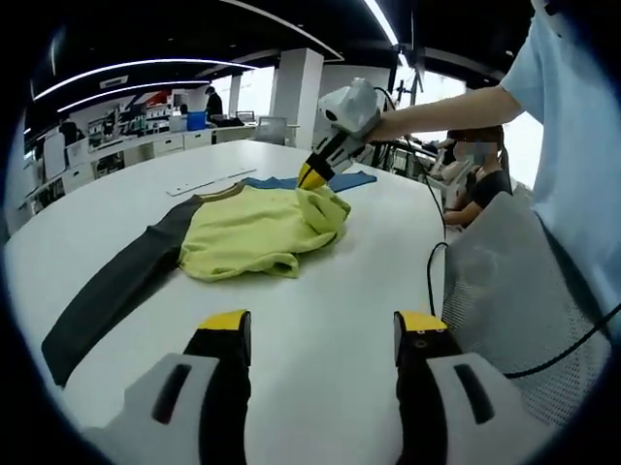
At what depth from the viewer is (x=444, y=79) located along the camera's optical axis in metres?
3.133

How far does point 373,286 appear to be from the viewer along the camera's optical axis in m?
0.250

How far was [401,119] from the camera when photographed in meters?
0.272

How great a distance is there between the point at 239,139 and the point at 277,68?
10.992 ft

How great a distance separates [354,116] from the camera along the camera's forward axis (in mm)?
249

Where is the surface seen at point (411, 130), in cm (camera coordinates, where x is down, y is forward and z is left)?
(-15.5, 28.0, -14.8)

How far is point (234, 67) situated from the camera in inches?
176.52

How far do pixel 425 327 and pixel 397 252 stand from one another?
0.247 meters

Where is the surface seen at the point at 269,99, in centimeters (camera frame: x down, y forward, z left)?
(-347.5, 467.3, 138.0)

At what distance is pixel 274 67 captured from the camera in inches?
166.49

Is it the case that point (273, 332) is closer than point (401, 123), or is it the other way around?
point (273, 332)

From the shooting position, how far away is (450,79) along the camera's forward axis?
3.057 meters

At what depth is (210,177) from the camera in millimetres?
520

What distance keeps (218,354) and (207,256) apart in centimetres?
21.0

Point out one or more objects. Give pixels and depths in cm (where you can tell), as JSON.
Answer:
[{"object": "white table", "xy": [330, 320], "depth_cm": 20.0}, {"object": "seated person", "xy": [475, 174], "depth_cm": 80.1}, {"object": "blue sleeve", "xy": [351, 180], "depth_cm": 62.7}, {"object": "dark grey sleeve", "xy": [107, 291]}, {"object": "grey mesh chair", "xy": [495, 281]}, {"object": "black cable", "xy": [429, 272]}]

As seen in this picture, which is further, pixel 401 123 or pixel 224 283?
pixel 401 123

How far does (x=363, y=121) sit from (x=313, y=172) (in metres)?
0.112

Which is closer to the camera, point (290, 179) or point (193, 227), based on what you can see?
point (193, 227)
